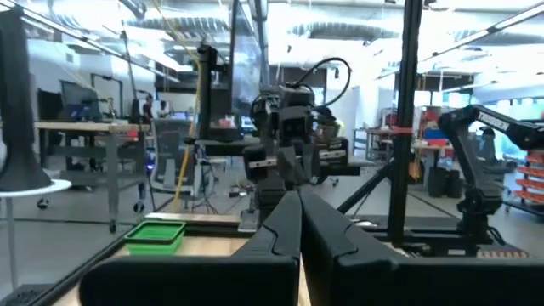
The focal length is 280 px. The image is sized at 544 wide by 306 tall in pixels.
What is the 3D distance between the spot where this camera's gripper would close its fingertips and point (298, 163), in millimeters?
358

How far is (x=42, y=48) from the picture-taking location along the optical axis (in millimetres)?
3976

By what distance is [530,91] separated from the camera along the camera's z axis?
15.384ft

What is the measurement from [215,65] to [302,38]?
4577 millimetres

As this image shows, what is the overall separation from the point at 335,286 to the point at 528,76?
258.85 inches

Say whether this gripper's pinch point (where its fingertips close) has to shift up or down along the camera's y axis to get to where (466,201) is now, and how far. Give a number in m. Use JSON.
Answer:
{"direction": "down", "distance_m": 0.116}

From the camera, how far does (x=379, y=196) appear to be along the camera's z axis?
12.331 feet

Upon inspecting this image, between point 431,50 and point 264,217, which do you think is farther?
point 431,50

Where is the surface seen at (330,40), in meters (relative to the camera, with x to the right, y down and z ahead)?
(1.051, -2.168, 5.162)

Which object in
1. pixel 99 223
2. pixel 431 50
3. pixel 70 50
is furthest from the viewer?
pixel 431 50

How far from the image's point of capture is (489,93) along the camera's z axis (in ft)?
16.970

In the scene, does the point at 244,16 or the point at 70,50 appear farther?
the point at 70,50

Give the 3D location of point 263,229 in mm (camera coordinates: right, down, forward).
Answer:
(-3, 19, 70)

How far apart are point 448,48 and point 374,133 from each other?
6.607 feet

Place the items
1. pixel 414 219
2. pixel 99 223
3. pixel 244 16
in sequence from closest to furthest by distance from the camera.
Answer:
pixel 244 16 < pixel 99 223 < pixel 414 219

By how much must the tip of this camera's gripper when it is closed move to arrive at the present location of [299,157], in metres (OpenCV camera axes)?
(0.034, -0.016, 0.371)

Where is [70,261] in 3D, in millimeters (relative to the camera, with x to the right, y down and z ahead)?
(-1413, 731, 1885)

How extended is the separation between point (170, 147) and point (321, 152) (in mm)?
2451

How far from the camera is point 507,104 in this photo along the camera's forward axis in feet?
16.206

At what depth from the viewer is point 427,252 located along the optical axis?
792mm

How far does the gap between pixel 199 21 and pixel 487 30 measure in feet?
15.890

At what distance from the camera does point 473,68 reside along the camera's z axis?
16.905ft

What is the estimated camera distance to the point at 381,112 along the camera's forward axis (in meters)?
5.234

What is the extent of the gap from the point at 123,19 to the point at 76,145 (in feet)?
8.469

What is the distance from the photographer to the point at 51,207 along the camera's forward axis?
2.908 m

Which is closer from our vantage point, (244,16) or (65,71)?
(244,16)

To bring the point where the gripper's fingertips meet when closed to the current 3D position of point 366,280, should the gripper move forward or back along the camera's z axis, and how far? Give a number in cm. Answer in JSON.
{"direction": "back", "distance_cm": 6.4}
